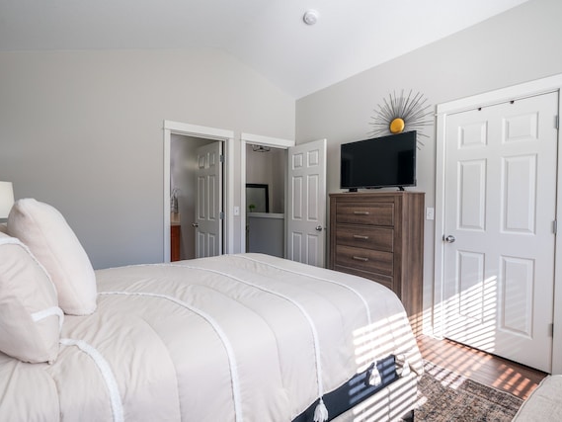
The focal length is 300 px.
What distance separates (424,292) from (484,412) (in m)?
1.27

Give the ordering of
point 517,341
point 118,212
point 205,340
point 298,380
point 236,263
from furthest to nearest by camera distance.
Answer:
point 118,212
point 517,341
point 236,263
point 298,380
point 205,340

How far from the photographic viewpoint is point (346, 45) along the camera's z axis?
3.30 m

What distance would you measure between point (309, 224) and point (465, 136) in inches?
74.1

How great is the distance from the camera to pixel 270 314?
1.15 m

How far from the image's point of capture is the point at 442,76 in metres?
2.87

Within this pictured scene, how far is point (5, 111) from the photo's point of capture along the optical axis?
8.28ft

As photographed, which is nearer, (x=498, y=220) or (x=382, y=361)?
(x=382, y=361)

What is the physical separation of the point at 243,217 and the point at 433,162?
7.31ft

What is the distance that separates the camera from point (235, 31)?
129 inches

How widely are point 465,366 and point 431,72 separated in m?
2.56

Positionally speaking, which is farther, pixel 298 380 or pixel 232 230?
pixel 232 230

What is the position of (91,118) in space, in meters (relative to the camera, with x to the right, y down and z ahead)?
(-1.85, -0.90, 2.89)

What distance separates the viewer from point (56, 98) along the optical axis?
2.73m

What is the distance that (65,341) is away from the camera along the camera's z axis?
876 millimetres

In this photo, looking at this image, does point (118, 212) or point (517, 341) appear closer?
point (517, 341)

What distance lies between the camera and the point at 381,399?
145 centimetres

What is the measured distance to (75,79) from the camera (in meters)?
2.81

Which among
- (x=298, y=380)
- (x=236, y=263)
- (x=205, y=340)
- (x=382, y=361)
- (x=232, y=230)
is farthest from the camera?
(x=232, y=230)

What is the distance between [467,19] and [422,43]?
0.40m

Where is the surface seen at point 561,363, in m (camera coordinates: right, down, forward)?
(1.98, 1.08, 2.25)

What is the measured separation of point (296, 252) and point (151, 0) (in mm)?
3084

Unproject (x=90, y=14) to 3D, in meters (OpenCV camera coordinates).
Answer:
(-1.54, -1.59, 2.40)
